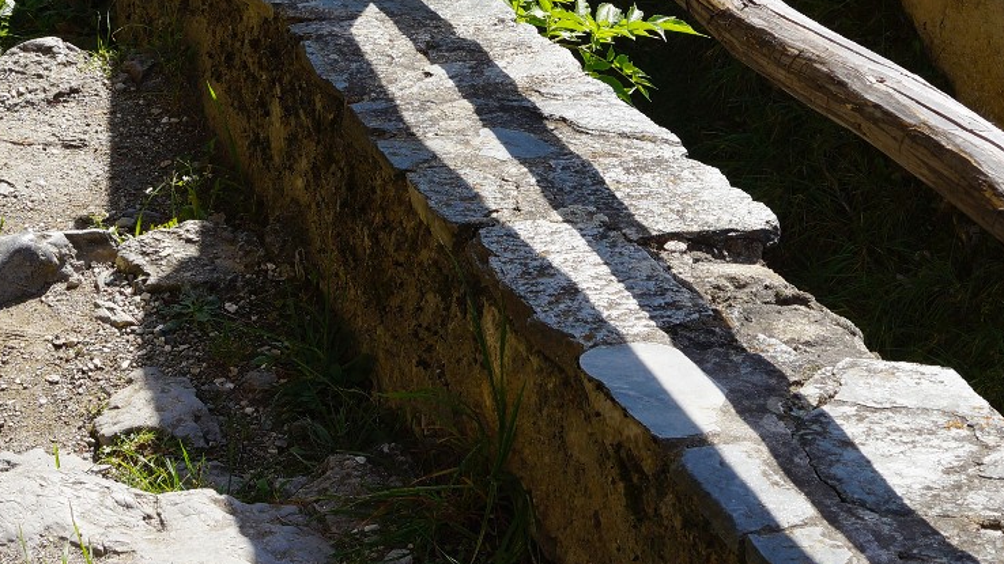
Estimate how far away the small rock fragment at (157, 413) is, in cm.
287.9
